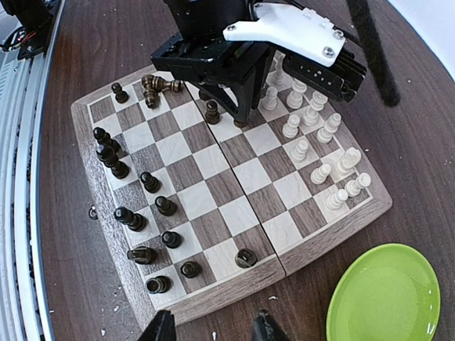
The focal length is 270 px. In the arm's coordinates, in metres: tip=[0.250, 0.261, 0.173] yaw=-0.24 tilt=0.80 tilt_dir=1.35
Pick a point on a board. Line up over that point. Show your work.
Board: at (241, 194)
Where the gripper would land: (217, 299)
Offset right in the image ~ 0.025 m
Offset up in the image ~ 0.096 m
Image right, in the arm's axes = (cos(yaw), sin(yaw)) = (cos(-0.24), sin(-0.24)) = (0.971, -0.238)
Image up, in the arm's axes = (-sin(yaw), cos(yaw)) = (0.238, 0.971)
Move = offset right * image right + offset up * image up = 0.025 * (0.971, -0.238) + 0.096 * (0.238, 0.971) = (0.047, 0.087) m
Goal = tip + move = (0.250, 0.261) + (0.047, 0.087) = (0.297, 0.348) m
Distance to move = sqrt(0.047**2 + 0.087**2) = 0.099 m
Lined up before the move (within 0.02 m)? 0.099 >= 0.02, so no
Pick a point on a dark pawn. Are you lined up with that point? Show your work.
Dark pawn: at (151, 183)
Where the gripper would land: (217, 299)
Offset right in the image ~ -0.059 m
Offset up in the image ~ 0.106 m
Image right, in the arm's axes = (cos(yaw), sin(yaw)) = (cos(-0.24), sin(-0.24)) = (0.971, -0.238)
Image up, in the arm's axes = (-sin(yaw), cos(yaw)) = (0.238, 0.971)
Move = offset right * image right + offset up * image up = -0.059 * (0.971, -0.238) + 0.106 * (0.238, 0.971) = (-0.032, 0.117) m
Goal = tip + move = (0.250, 0.261) + (-0.032, 0.117) = (0.218, 0.378) m
Distance to move = sqrt((-0.032)**2 + 0.117**2) = 0.121 m
Lined up (within 0.02 m)? 0.121 >= 0.02, so no
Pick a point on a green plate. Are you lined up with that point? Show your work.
Green plate: at (384, 306)
Where the gripper would land: (217, 299)
Offset right in the image ~ 0.180 m
Offset up in the image ~ -0.031 m
Image right, in the arm's axes = (cos(yaw), sin(yaw)) = (cos(-0.24), sin(-0.24)) = (0.971, -0.238)
Image up, in the arm's axes = (-sin(yaw), cos(yaw)) = (0.238, 0.971)
Move = offset right * image right + offset up * image up = 0.180 * (0.971, -0.238) + (-0.031) * (0.238, 0.971) = (0.167, -0.073) m
Goal = tip + move = (0.250, 0.261) + (0.167, -0.073) = (0.417, 0.188) m
Distance to move = sqrt(0.167**2 + (-0.073)**2) = 0.182 m
Lined up (within 0.02 m)? 0.182 >= 0.02, so no
